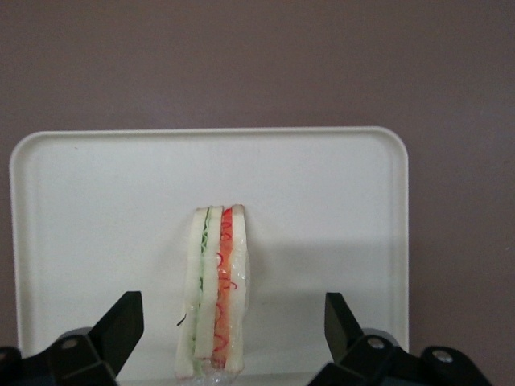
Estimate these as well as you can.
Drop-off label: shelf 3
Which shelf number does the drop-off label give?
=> Shelf 3
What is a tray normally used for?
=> A tray is normally used for holding and carrying food or other items.
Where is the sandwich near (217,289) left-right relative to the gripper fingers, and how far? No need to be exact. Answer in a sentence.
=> Seen from the wrist camera, the sandwich near (217,289) is offset from the fingertips by 0.02 m to the left.
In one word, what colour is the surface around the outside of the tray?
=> Brown
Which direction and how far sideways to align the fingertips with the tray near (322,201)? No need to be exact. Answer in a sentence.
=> Lining my fingers up with the tray near (322,201) takes a sideways move of 0.08 m to the right.
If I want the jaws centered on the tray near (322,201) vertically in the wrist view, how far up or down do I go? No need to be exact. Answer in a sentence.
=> In the tool frame, the up-or-down offset from the tool line to the tray near (322,201) is 0.02 m up.
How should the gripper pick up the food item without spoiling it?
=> Grip it gently from the sides so the soft filling isn't squashed.
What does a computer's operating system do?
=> It manages the computer's hardware and lets other programs run.
